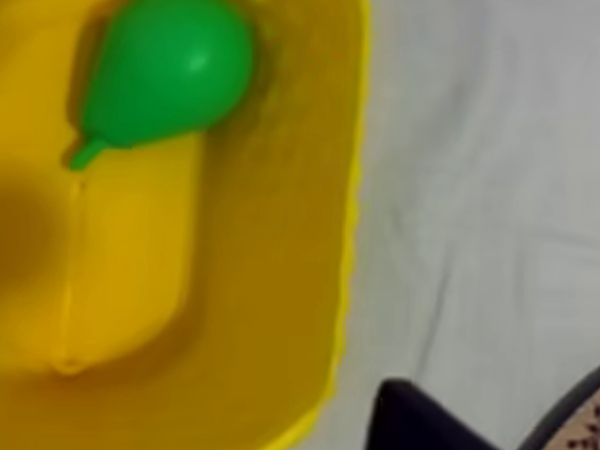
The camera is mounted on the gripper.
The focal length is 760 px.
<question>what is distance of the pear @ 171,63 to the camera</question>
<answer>~0.292 metres</answer>
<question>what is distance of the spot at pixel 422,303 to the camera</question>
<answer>~0.390 metres</answer>
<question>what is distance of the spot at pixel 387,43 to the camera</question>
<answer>~0.389 metres</answer>
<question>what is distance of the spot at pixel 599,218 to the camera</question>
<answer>~0.418 metres</answer>
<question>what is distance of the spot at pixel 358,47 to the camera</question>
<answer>~0.266 metres</answer>
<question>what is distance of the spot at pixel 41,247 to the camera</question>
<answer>~0.334 metres</answer>
